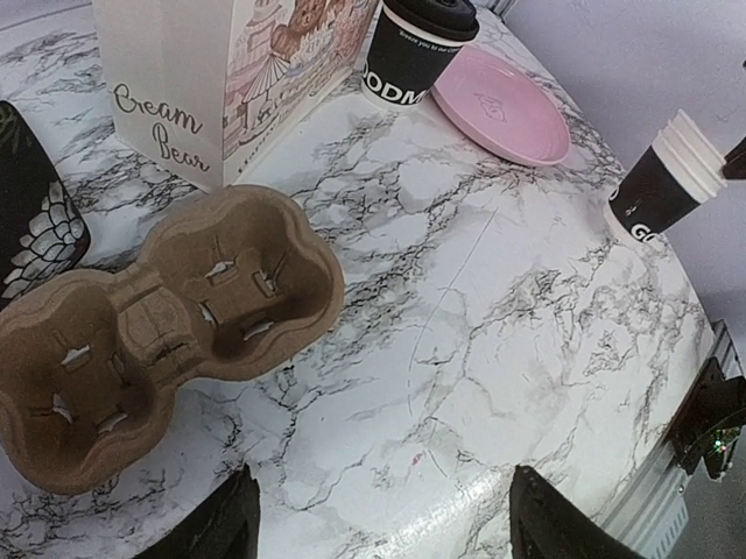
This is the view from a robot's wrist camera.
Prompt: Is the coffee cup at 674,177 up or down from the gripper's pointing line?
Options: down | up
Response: up

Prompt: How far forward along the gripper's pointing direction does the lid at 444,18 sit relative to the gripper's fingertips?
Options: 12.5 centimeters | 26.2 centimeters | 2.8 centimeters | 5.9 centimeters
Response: 26.2 centimeters

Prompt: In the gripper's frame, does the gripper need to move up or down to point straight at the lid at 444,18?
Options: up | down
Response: up

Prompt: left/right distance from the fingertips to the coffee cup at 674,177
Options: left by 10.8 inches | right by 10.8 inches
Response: right by 10.8 inches

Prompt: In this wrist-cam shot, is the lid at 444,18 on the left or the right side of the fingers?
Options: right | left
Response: right

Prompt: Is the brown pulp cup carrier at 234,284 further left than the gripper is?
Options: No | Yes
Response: Yes

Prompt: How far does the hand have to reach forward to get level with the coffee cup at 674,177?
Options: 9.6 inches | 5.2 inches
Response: 9.6 inches

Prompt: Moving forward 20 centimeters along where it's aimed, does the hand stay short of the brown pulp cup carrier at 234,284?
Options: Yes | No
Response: No

